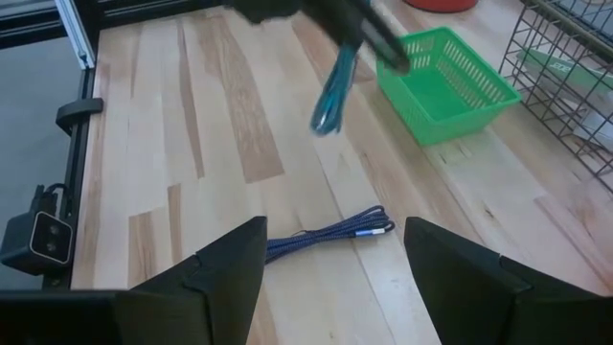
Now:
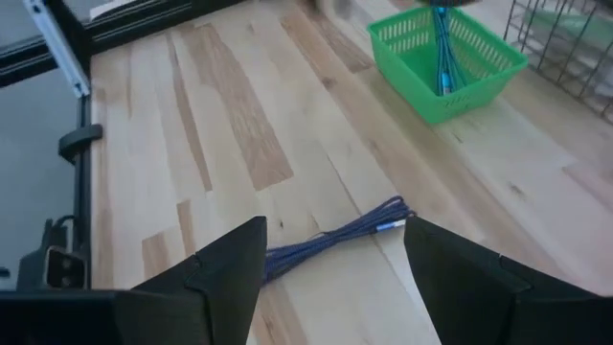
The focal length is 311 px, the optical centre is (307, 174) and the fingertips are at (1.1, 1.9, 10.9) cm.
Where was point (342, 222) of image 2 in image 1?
[324, 223]
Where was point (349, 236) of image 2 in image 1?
[329, 237]
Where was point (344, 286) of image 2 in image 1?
[318, 283]
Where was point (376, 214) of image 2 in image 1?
[357, 220]
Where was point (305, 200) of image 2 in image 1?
[291, 198]
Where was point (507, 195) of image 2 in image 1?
[479, 217]
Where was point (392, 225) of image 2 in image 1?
[370, 232]
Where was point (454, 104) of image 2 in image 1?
[446, 129]
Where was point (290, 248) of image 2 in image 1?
[272, 242]
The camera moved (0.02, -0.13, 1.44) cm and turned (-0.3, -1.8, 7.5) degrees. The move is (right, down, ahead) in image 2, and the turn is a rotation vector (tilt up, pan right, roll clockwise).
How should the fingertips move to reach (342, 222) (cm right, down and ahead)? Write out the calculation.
Same point in image 1: (324, 223)
Lens distortion: small
Corrected for the turn = (324, 223) rotated by (0.3, 1.8, -7.5) degrees = (340, 218)
Disparity in y = 218 - 222 = -4 px, too small to triangulate
Depth ≈ 30.8 cm
Right of the camera = (x - centre x) * depth / focal length = (342 - 307) * 30.8 / 311 = 3.5 cm
Down from the camera = (y - centre y) * depth / focal length = (222 - 174) * 30.8 / 311 = 4.8 cm
Offset = (right, down, depth) - fingertips = (3.5, 4.8, 30.8) - (1.1, 1.9, 10.9) = (2.4, 2.9, 19.9) cm
Between the fingers? no
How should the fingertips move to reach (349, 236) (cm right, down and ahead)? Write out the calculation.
Same point in image 1: (329, 237)
Lens distortion: small
Corrected for the turn = (329, 237) rotated by (0.3, 1.8, -7.5) degrees = (347, 231)
Disparity in y = 231 - 236 = -5 px, too small to triangulate
Depth ≈ 29.1 cm
Right of the camera = (x - centre x) * depth / focal length = (349 - 307) * 29.1 / 311 = 3.9 cm
Down from the camera = (y - centre y) * depth / focal length = (236 - 174) * 29.1 / 311 = 5.8 cm
Offset = (right, down, depth) - fingertips = (3.9, 5.8, 29.1) - (1.1, 1.9, 10.9) = (2.8, 3.9, 18.2) cm
Between the fingers? no
